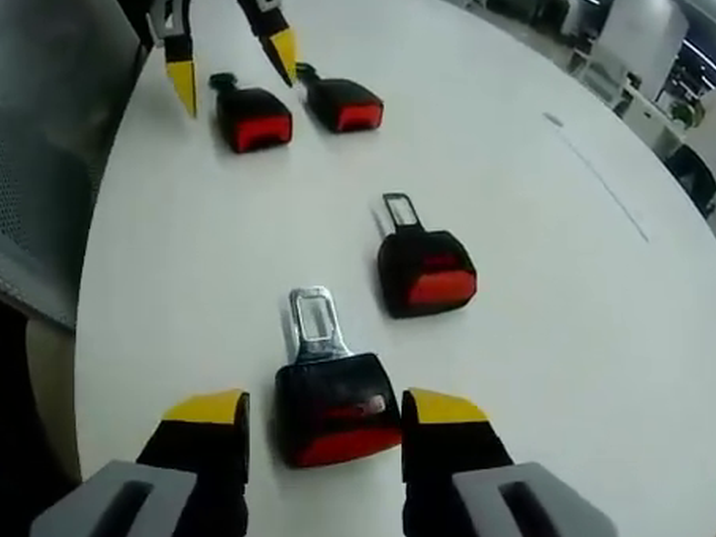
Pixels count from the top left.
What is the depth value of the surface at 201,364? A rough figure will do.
Looks like 15 centimetres.
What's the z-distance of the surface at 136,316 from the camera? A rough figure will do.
About 15 centimetres from the camera.
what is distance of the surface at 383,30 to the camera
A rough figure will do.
I'd say 53 centimetres.
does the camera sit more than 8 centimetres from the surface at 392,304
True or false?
True.
